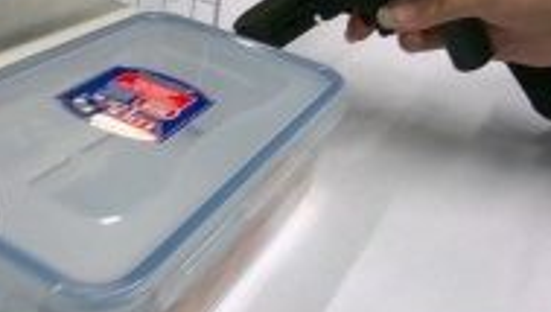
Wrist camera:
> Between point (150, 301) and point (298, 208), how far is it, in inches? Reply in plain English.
Looks like 6.1 in.
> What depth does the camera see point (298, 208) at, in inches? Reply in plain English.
Somewhere near 12.8 in.
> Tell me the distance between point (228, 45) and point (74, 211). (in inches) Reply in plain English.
~5.6 in
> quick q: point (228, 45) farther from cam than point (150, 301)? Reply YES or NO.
YES.
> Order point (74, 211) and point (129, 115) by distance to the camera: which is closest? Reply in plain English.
I'd say point (74, 211).
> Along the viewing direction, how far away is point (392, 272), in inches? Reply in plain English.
11.7 in or so.
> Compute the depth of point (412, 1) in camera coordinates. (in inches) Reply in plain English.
Point (412, 1) sits about 12.8 in away.
